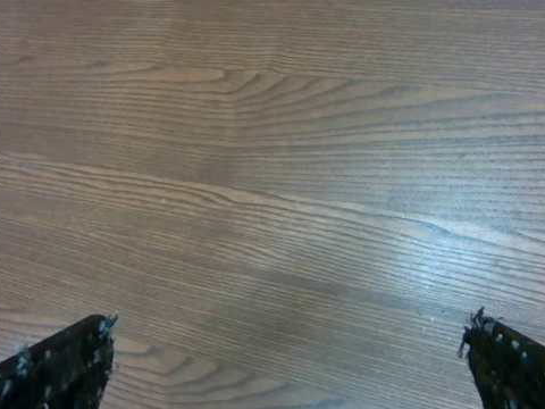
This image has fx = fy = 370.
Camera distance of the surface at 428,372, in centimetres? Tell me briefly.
Close to 29.2 cm.
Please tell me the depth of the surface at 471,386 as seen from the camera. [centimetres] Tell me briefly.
The camera is 28.2 cm from the surface at 471,386.
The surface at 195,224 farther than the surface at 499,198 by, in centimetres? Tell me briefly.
About 6.8 cm.
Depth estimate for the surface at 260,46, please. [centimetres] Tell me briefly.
38.8 cm or so.
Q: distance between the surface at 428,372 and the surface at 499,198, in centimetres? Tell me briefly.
Best guess: 15.7 cm.
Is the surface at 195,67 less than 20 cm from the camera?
no
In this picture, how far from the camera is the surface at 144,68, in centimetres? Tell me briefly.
Estimated at 42.0 cm.
